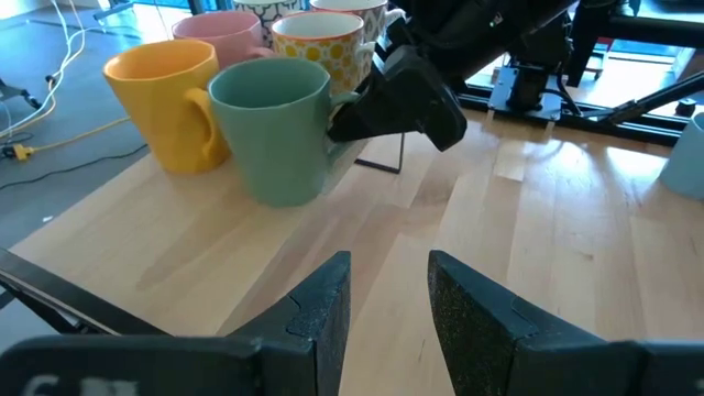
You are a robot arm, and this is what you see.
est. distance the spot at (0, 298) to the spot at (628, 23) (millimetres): 2211
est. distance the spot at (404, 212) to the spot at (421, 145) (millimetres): 171
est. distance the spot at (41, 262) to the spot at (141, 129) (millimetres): 126
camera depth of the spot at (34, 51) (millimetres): 3249
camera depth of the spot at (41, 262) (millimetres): 266
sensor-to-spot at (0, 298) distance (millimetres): 1306
